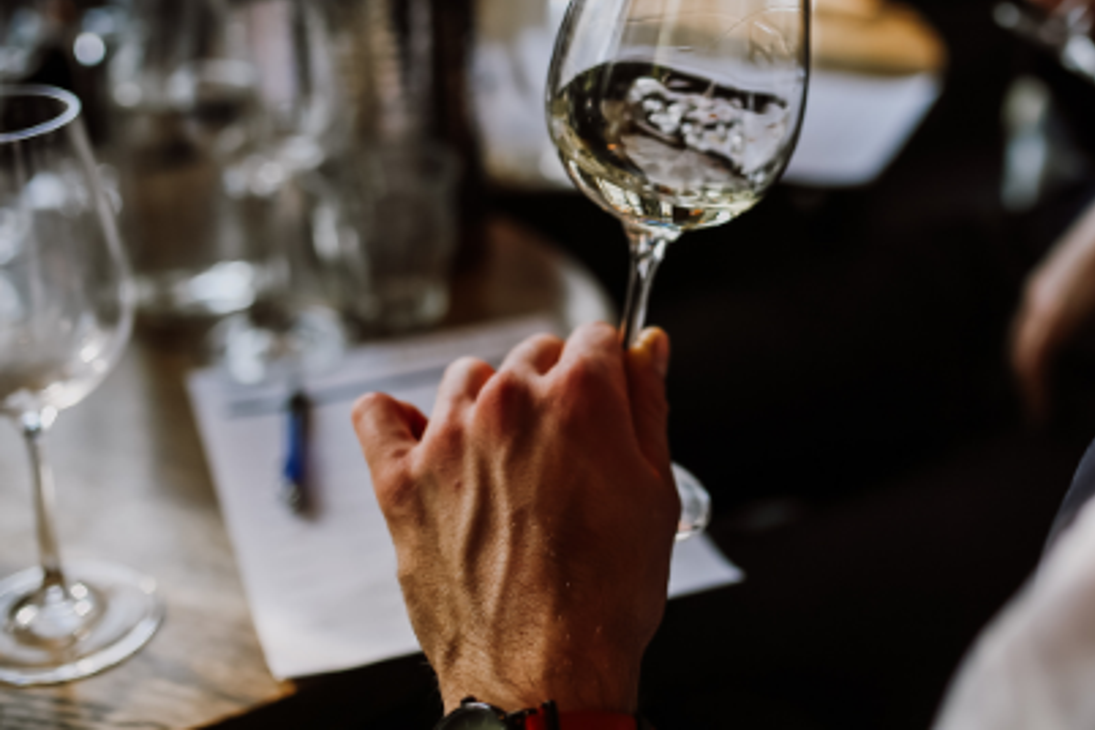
Prompt: How far is the white paper at (347, 529) from where the picture was taken?
A) 96.4 cm
B) 166.6 cm
Response: A

Prompt: How far is pixel (548, 303) from where the picture was taken?
A) 117.2 cm
B) 232.3 cm
C) 460.4 cm
D) 59.2 cm
Response: A

Prompt: How far is pixel (1001, 508) from where the picture was taken?
A) 130.2 cm
B) 190.8 cm
Response: A

Prompt: How far is pixel (418, 262) from where the picture was taken?
A) 170.1 cm
B) 116.9 cm
Response: B

Prompt: How far is pixel (339, 554) from where the picture was taken?
A) 95.0 cm
B) 46.4 cm
C) 398.8 cm
D) 194.7 cm
Response: A

Prompt: What's the 3D distance the white paper at (347, 529) to pixel (418, 262)?
A) 23.2 cm
B) 5.0 cm
C) 10.8 cm
Response: A

